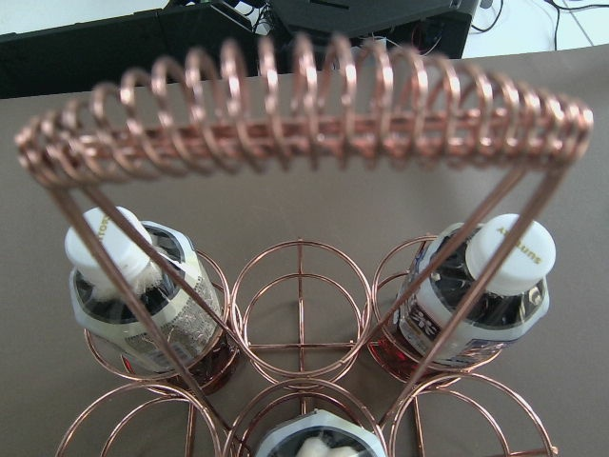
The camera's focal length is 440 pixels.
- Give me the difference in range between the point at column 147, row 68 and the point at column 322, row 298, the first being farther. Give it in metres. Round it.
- 0.17m
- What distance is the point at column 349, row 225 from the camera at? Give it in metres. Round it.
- 0.43m
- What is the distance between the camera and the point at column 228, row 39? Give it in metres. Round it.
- 0.56m
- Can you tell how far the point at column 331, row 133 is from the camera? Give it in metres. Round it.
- 0.10m
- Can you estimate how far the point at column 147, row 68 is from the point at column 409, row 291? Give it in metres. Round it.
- 0.48m
